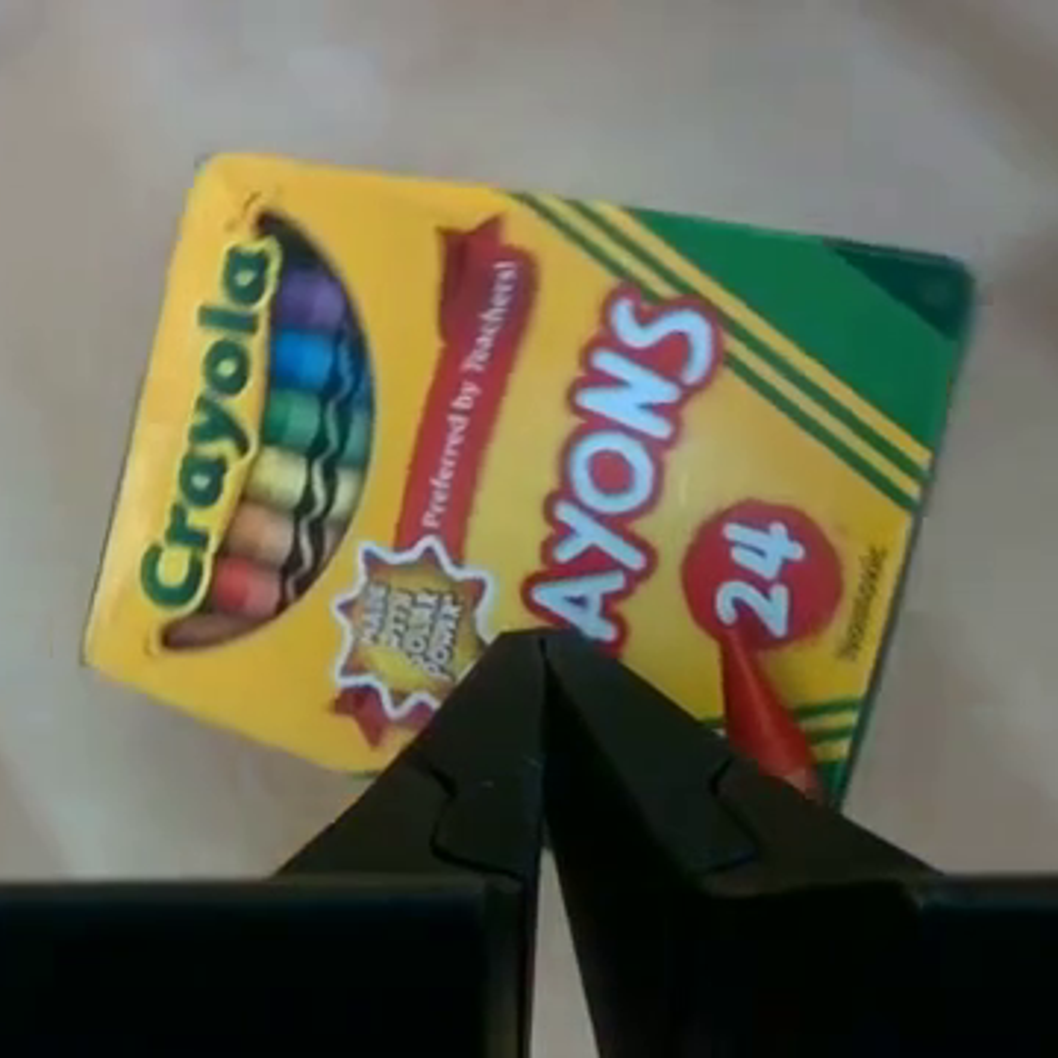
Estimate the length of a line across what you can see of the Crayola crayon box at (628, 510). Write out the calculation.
Physical size: about 8.9 cm
Edges: (135, 435), (910, 554)
Size in the image = sqrt((910 - 135)^2 + (554 - 435)^2) = 784 px
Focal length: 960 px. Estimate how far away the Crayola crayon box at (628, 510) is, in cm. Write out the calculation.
Distance = focal length * physical size / size in the image = 960 * 8.9 / 784 = 10.9 cm
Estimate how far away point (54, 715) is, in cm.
13.4
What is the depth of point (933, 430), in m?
0.095
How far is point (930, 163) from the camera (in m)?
0.102
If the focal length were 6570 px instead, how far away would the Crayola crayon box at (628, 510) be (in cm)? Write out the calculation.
Distance = focal length * physical size / size in the image = 6570 * 8.9 / 784 = 74.6 cm
